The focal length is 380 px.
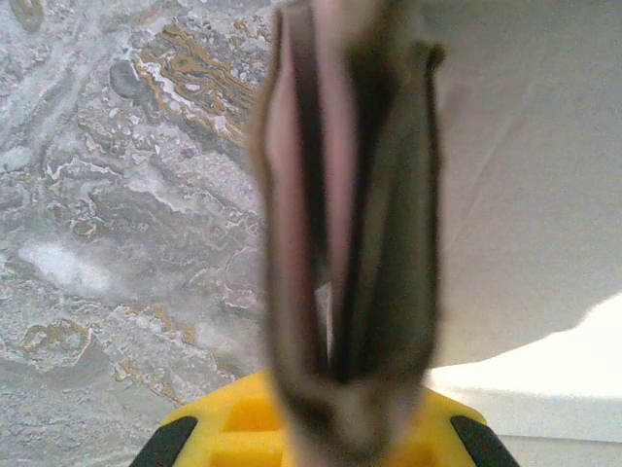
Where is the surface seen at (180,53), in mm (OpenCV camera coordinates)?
(-51, -69, 143)

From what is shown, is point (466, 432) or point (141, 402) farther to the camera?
point (141, 402)

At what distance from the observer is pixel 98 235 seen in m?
0.133

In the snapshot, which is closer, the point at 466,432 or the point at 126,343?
the point at 466,432

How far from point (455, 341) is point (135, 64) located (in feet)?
0.509

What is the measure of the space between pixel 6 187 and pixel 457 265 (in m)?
0.163

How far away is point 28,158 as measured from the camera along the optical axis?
0.445ft

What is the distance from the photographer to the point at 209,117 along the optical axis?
141 millimetres

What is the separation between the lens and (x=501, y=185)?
0.465 ft

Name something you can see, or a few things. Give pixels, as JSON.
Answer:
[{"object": "folded pink layers", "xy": [330, 195]}]

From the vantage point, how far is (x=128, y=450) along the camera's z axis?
0.408 feet

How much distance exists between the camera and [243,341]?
131 mm

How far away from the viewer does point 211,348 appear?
130 millimetres

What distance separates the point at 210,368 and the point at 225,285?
0.028 meters

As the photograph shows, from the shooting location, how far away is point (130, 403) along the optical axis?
0.415 ft

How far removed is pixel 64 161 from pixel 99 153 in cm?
1.3

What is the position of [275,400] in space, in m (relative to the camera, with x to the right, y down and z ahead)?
(-0.008, 0.031, 0.071)
